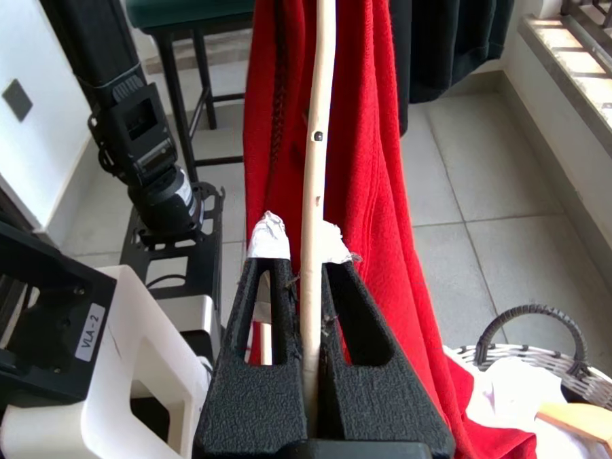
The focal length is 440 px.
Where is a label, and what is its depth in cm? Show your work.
Location: (88, 340)
Opposite edges: (81, 360), (99, 306)
Span in pixels = sqrt((99 - 81)**2 + (360 - 306)**2) = 57 px
Physical span ~ 3.8 cm
Depth = focal length * physical span / span in pixels = 440 * 3.8 / 57 = 29.3 cm
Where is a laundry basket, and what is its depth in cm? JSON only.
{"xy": [586, 381], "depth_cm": 56.9}
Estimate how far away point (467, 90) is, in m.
1.503
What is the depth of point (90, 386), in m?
0.269
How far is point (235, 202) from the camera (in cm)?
140.0
